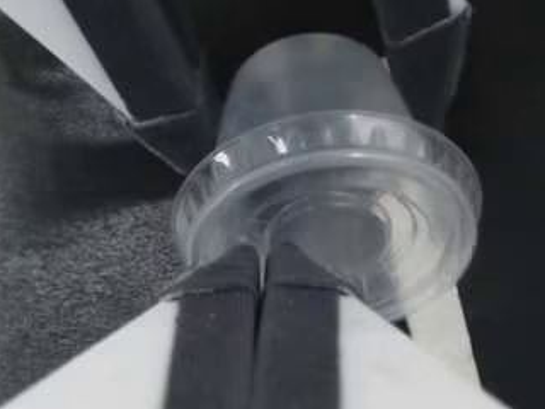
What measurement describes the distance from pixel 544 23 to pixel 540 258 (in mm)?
42

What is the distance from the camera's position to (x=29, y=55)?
0.217 metres

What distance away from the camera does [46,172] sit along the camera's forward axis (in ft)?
0.686

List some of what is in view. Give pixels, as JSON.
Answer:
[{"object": "lid", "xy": [382, 230]}]

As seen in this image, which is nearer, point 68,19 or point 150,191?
point 68,19

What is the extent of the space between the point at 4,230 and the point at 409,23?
91 millimetres

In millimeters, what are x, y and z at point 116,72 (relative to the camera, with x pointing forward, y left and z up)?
(157, 22, 19)

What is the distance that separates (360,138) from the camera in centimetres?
13.3

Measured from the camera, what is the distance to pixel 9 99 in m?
0.216

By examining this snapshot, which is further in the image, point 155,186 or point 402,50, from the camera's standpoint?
point 155,186

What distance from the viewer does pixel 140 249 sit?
0.200 metres

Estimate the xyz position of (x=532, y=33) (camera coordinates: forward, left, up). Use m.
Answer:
(0.194, -0.046, 0.030)

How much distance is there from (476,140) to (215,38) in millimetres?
54

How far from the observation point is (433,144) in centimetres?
13.4

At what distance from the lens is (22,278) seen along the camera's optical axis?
0.204 meters

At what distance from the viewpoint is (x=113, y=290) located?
0.199 meters
